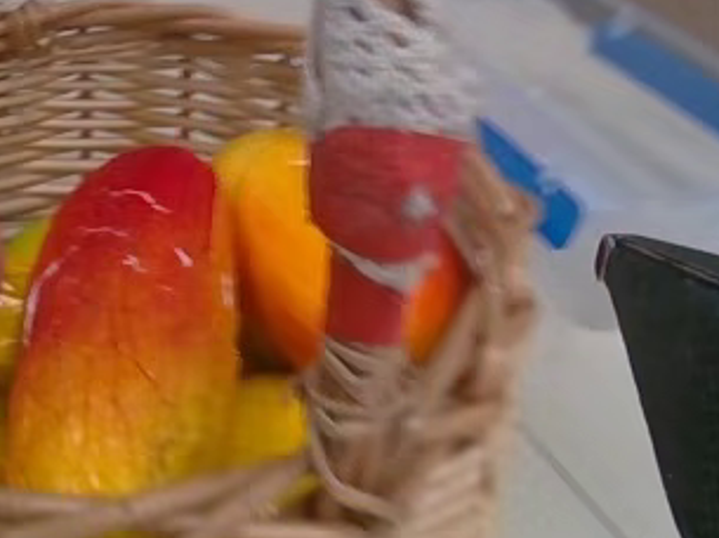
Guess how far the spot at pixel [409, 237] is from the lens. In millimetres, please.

about 125 millimetres

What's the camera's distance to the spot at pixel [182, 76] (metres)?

about 0.291 metres

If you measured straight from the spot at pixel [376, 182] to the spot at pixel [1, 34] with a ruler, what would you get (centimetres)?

about 17.9 centimetres

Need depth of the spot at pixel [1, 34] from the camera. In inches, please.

about 10.0 inches

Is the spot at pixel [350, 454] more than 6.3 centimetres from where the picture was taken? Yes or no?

yes

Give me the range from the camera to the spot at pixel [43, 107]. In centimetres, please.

about 27.3 centimetres

